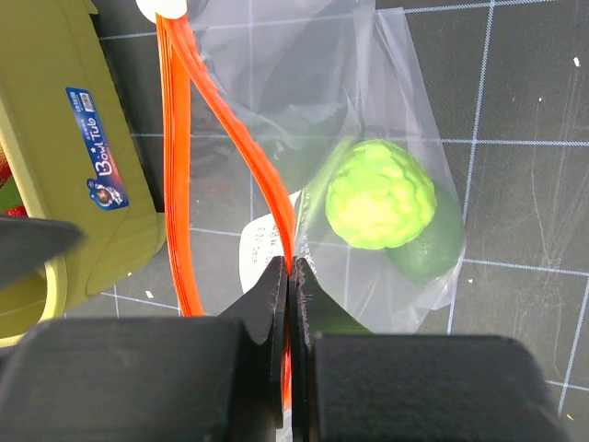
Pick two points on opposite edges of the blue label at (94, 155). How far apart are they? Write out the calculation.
True size ≈ 11.9 cm
Endpoints: (70, 87), (113, 209)
Size in pixels = √((113 - 70)² + (209 - 87)²) = 129 px
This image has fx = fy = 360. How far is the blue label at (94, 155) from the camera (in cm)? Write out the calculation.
Depth = focal length · true size / size in pixels = 360 · 11.9 / 129 = 33.2 cm
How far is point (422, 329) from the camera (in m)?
0.361
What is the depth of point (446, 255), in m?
0.337
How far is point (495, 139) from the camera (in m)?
0.303
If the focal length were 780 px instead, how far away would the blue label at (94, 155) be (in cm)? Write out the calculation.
Depth = focal length · true size / size in pixels = 780 · 11.9 / 129 = 72.0 cm
